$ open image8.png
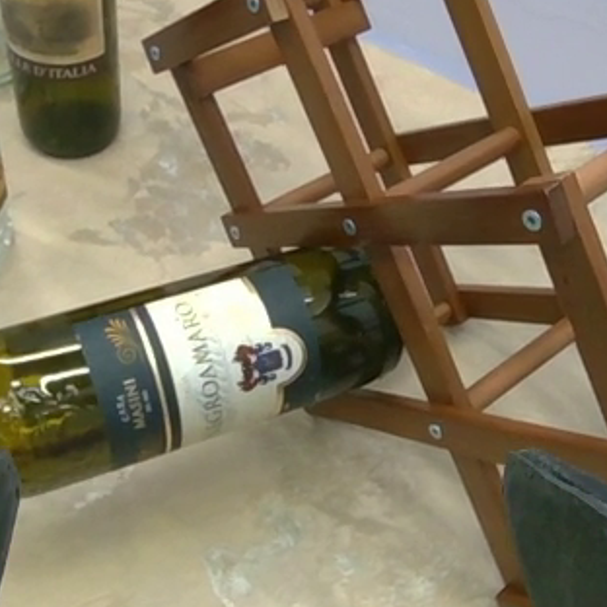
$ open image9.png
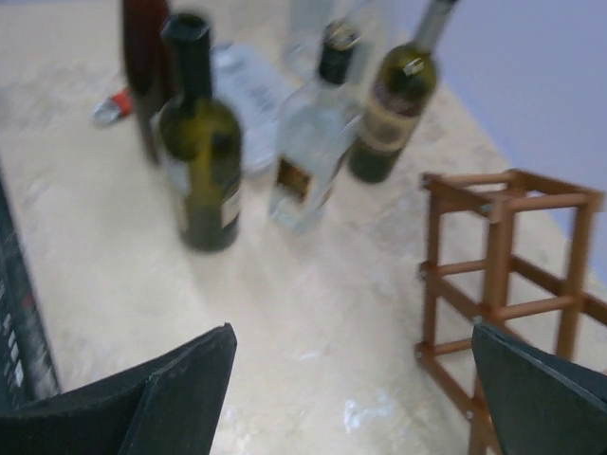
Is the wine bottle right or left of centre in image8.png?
left

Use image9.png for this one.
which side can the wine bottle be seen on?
left

